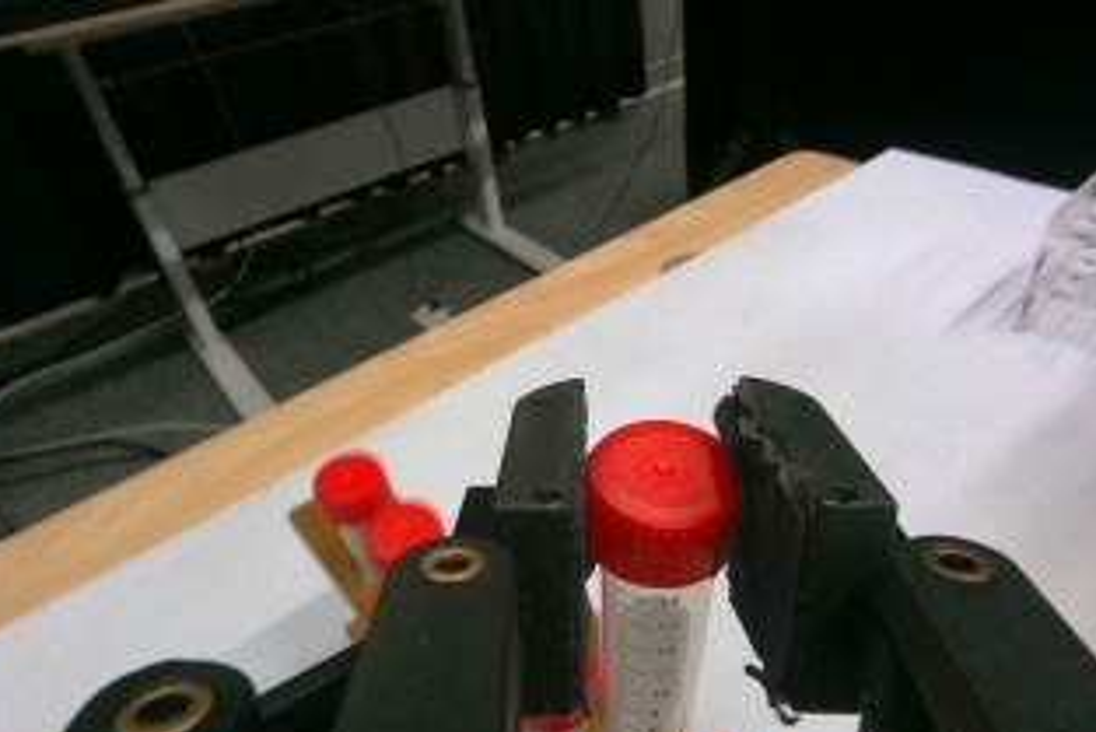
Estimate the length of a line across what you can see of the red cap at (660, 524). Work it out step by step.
Physical size ≈ 2.1 cm
Edges: (660, 422), (660, 586)
Apparent size = 586 − 422 = 164 px
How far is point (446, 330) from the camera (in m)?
0.555
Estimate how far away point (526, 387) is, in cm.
46.0
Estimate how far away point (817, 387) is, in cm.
43.5
